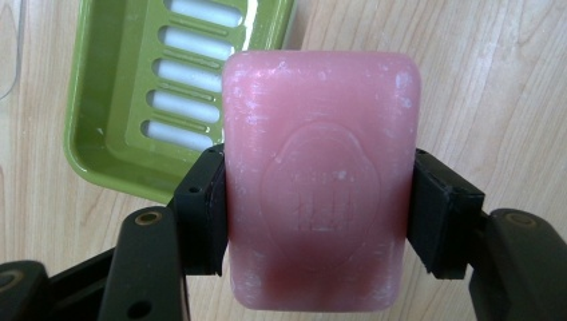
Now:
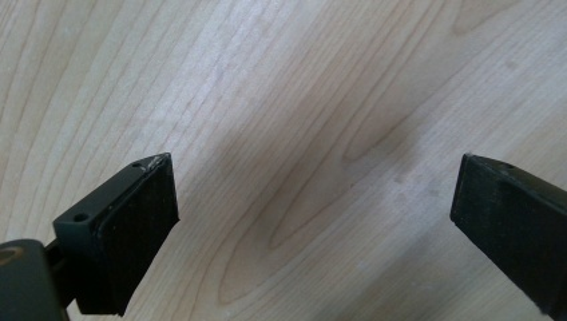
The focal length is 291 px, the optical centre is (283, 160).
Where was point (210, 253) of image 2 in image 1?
out of view
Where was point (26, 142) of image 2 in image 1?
out of view
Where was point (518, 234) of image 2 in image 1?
on the gripper
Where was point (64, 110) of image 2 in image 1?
out of view
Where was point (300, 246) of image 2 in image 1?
out of view
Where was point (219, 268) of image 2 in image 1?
out of view
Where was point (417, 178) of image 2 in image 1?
out of view
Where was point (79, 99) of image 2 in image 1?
out of view
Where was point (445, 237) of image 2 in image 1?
out of view
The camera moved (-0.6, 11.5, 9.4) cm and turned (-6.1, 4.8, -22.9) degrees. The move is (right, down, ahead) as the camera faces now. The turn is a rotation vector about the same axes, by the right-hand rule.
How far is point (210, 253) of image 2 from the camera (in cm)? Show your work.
Same point in image 1: out of view, so can't triangulate
Depth by eye ≈ 13.1 cm
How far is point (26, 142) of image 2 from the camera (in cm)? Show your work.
Same point in image 1: out of view, so can't triangulate
Depth by eye ≈ 12.3 cm
